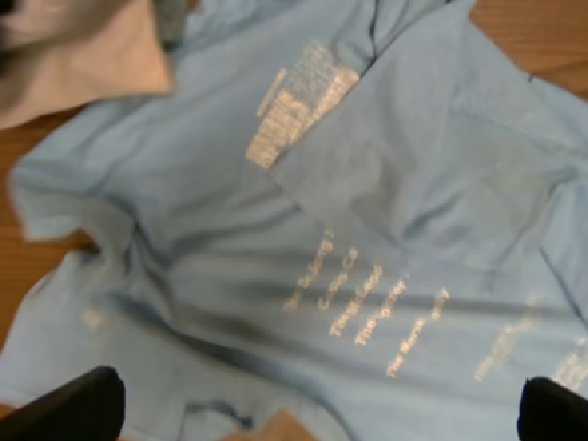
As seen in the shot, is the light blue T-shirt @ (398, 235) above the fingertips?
Yes
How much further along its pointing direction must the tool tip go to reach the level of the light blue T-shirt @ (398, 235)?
Around 0.207 m
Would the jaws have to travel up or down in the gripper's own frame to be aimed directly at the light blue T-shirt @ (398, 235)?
Down
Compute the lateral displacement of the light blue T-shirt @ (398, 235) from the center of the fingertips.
Right: 0.052 m
